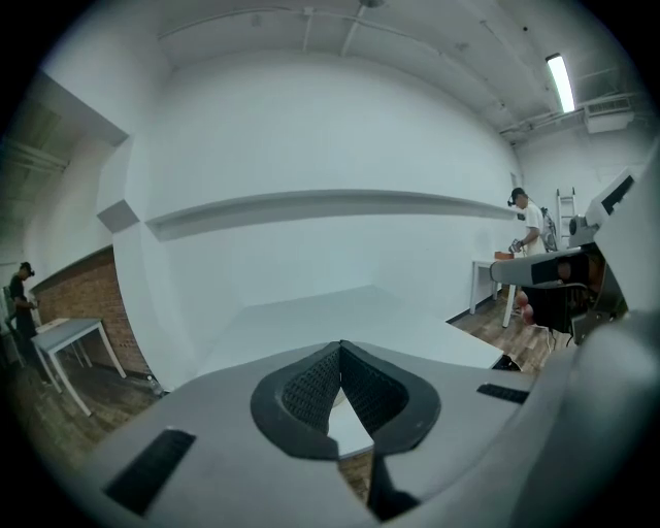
Question: Is a long ledge in the frame? True or false?
Answer: True.

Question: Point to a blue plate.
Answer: The camera can't see the blue plate from here.

Question: Point to a plain white wall, then give the depth in cm.
Answer: (x=309, y=135), 89.9 centimeters

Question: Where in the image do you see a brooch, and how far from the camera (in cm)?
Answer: There isn't a brooch in this view.

